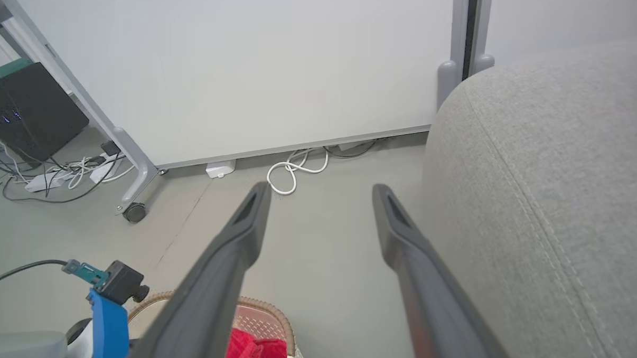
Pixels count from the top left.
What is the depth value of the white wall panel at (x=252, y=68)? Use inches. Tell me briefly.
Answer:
Close to 24.8 in.
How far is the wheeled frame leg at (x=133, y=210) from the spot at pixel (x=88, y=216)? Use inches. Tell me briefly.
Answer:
My estimate is 11.2 in.
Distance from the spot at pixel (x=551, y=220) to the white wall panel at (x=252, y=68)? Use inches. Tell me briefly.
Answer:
Roughly 25.2 in.
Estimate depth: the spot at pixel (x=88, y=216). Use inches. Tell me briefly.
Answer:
Close to 36.1 in.
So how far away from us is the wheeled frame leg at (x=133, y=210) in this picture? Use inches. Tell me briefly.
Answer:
Its depth is about 31.5 in.
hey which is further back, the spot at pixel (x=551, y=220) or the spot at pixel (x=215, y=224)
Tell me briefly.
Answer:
It would be the spot at pixel (x=215, y=224).
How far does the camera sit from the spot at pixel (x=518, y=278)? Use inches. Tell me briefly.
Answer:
Its depth is about 6.0 in.
